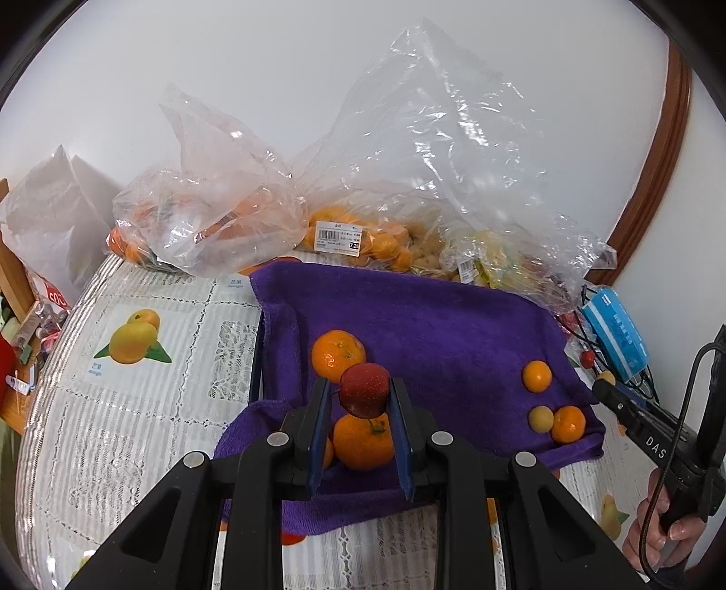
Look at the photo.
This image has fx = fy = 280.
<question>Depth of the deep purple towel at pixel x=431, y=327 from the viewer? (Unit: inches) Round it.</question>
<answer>11</answer>
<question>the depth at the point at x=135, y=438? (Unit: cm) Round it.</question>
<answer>14</answer>
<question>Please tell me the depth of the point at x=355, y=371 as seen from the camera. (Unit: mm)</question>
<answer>114</answer>
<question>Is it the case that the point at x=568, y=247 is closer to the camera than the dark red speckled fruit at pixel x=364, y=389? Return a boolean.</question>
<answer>false</answer>
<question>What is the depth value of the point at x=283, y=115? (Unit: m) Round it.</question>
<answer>0.30</answer>
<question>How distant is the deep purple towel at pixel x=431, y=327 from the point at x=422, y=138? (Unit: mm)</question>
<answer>191</answer>
